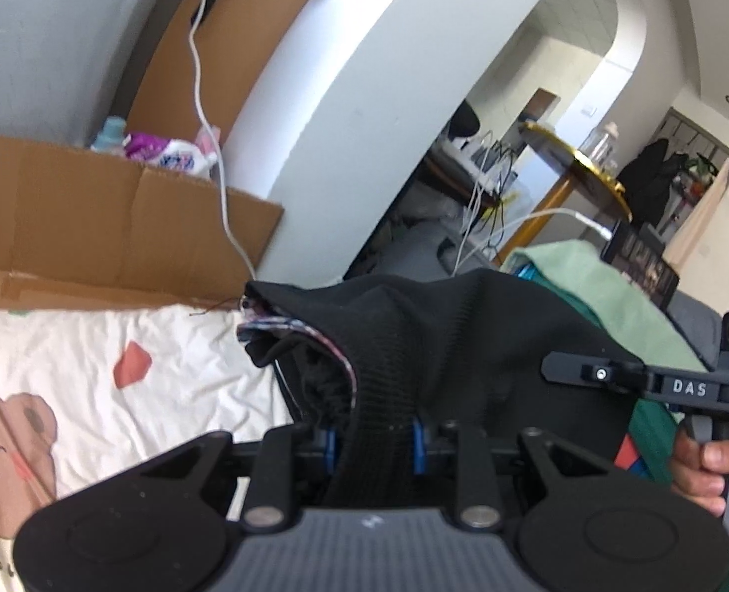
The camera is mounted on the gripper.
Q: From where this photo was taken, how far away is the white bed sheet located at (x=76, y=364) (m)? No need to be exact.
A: approx. 0.36 m
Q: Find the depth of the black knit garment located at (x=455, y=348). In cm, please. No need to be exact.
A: approx. 16 cm
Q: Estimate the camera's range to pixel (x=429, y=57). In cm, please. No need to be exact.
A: approx. 50 cm
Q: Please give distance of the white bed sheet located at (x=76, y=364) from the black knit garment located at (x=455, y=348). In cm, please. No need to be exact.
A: approx. 46 cm
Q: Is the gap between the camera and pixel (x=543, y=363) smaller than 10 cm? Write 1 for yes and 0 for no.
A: 0
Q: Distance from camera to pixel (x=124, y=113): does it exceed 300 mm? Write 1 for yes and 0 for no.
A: 1
